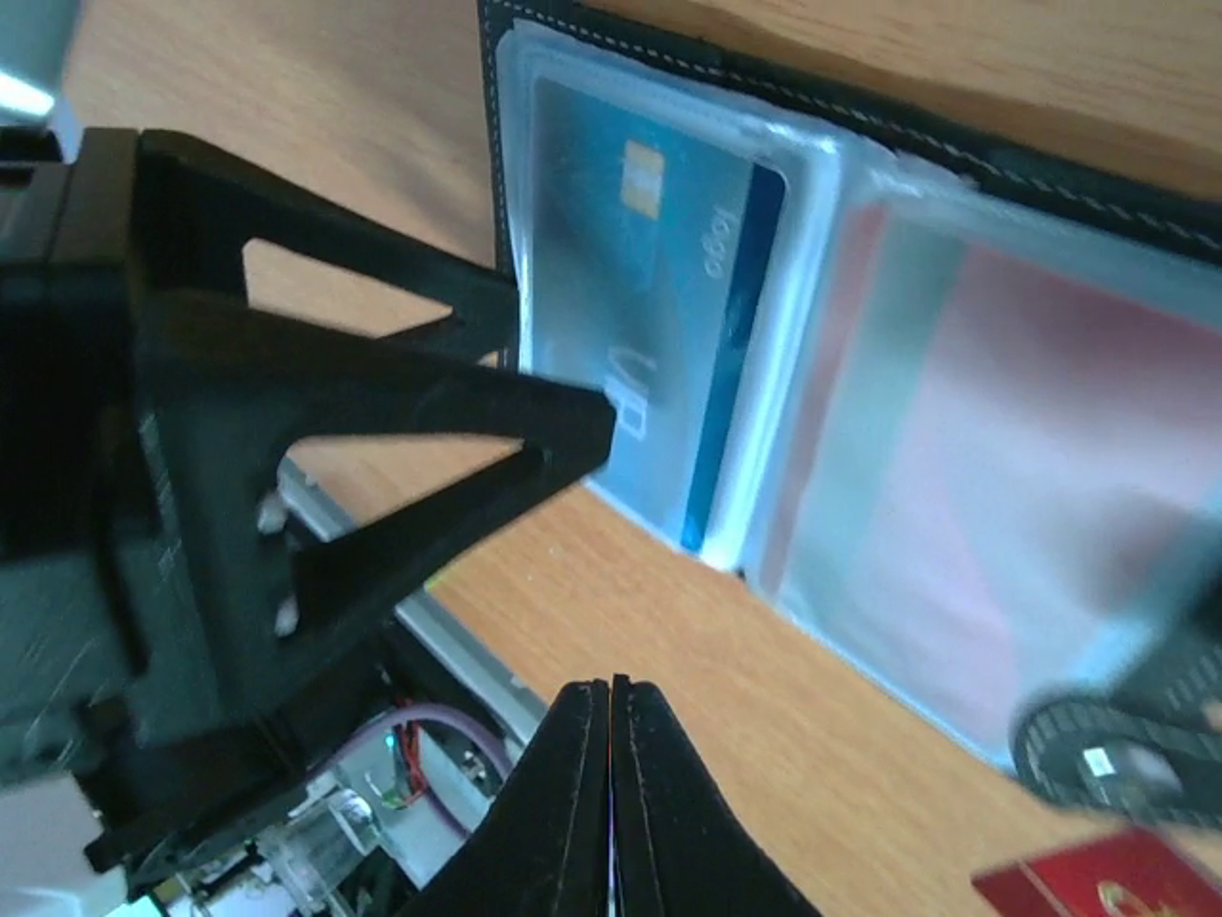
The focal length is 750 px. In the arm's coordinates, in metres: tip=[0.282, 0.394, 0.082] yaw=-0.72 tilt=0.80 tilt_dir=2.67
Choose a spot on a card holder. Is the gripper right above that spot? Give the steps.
Card holder: at (961, 453)
Going straight down, the gripper lands at: (858, 504)
Gap right in the picture ≈ 0.012 m
Gap up in the picture ≈ 0.018 m
Picture right, in the arm's axes = (cos(yaw), sin(yaw)) = (cos(-0.72), sin(-0.72)) = (0.752, -0.659)
Picture up, in the arm's axes = (-sin(yaw), cos(yaw)) = (0.659, 0.752)
Move = gap right × picture right + gap up × picture up = 0.012 × (0.752, -0.659) + 0.018 × (0.659, 0.752) = (0.021, 0.006) m
Goal = tip + move = (0.282, 0.394) + (0.021, 0.006) = (0.303, 0.400) m
Distance to move = √(0.021² + 0.006²) = 0.022 m
Lined up (within 0.02 m)? 0.022 ≥ 0.02, so no
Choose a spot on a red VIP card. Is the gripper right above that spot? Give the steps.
Red VIP card: at (1131, 874)
Going straight down, the gripper lands at: (858, 504)
Gap right in the picture ≈ 0.061 m
Gap up in the picture ≈ -0.059 m
Picture right, in the arm's axes = (cos(yaw), sin(yaw)) = (cos(-0.72), sin(-0.72)) = (0.752, -0.659)
Picture up, in the arm's axes = (-sin(yaw), cos(yaw)) = (0.659, 0.752)
Move = gap right × picture right + gap up × picture up = 0.061 × (0.752, -0.659) + (-0.059) × (0.659, 0.752) = (0.007, -0.085) m
Goal = tip + move = (0.282, 0.394) + (0.007, -0.085) = (0.289, 0.309) m
Distance to move = √(0.007² + (-0.085)²) = 0.085 m
Lined up (within 0.02 m)? 0.085 ≥ 0.02, so no
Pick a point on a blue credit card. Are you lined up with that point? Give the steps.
Blue credit card: at (655, 224)
Going straight down, the gripper lands at: (858, 504)
Gap right in the picture ≈ -0.046 m
Gap up in the picture ≈ 0.038 m
Picture right, in the arm's axes = (cos(yaw), sin(yaw)) = (cos(-0.72), sin(-0.72)) = (0.752, -0.659)
Picture up, in the arm's axes = (-sin(yaw), cos(yaw)) = (0.659, 0.752)
Move = gap right × picture right + gap up × picture up = -0.046 × (0.752, -0.659) + 0.038 × (0.659, 0.752) = (-0.010, 0.059) m
Goal = tip + move = (0.282, 0.394) + (-0.010, 0.059) = (0.272, 0.453) m
Distance to move = √((-0.010)² + 0.059²) = 0.060 m
Lined up (within 0.02 m)? 0.060 ≥ 0.02, so no
